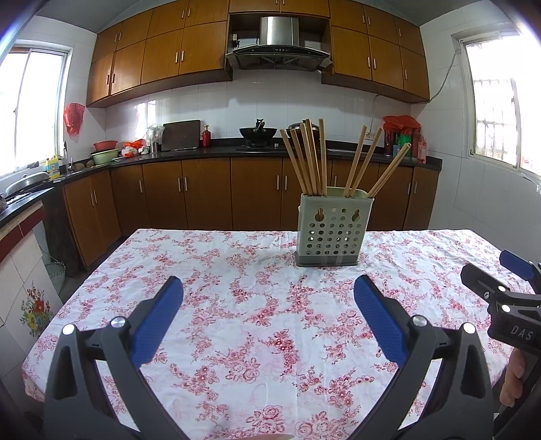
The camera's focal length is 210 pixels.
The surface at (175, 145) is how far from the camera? 70.4 inches
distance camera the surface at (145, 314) 2.8 inches
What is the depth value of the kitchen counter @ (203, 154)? 55.0 inches
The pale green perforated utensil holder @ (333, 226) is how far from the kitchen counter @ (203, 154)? 51.0 inches
